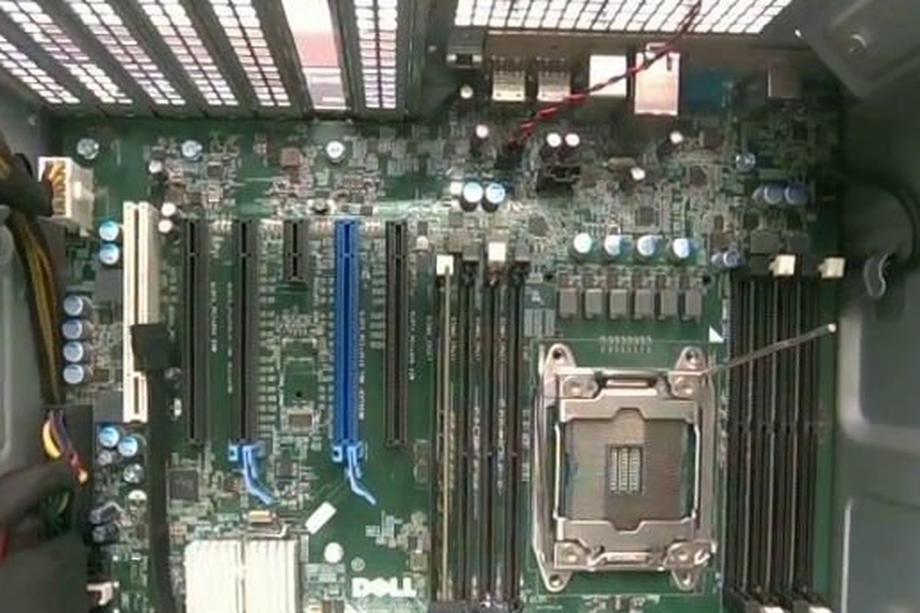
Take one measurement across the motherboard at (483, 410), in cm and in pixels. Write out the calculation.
Physical size ≈ 30.7 cm
Edge pixels: (98, 424), (832, 399)
Size in the image = √((832 − 98)² + (424 − 399)²) = 734 px
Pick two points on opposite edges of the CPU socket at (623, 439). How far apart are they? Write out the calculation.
Physical size ≈ 8.3 cm
Edge pixels: (622, 570), (624, 368)
Size in the image = √((624 − 622)² + (570 − 368)²) = 202 px
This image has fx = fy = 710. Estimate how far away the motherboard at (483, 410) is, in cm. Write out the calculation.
Depth = focal length × physical size ÷ size in the image = 710 × 30.7 ÷ 734 = 29.7 cm
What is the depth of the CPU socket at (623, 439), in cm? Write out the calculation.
Depth = focal length × physical size ÷ size in the image = 710 × 8.3 ÷ 202 = 29.2 cm
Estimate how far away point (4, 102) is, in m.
0.252
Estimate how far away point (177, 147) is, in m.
0.284
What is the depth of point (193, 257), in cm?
27.8
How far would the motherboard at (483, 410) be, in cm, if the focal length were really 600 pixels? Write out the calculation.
Depth = focal length × physical size ÷ size in the image = 600 × 30.7 ÷ 734 = 25.1 cm
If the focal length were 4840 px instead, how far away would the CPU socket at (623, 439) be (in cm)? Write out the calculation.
Depth = focal length × physical size ÷ size in the image = 4840 × 8.3 ÷ 202 = 198.9 cm
